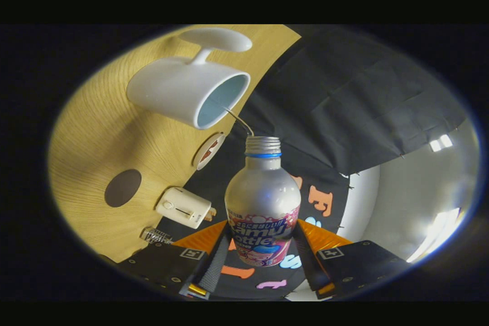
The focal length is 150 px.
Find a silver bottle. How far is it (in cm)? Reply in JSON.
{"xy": [263, 194], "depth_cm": 9.9}
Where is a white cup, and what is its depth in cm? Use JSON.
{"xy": [183, 87], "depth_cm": 7.6}
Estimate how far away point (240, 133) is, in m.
0.830
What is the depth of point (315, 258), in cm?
7.2
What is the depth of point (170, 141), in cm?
24.8
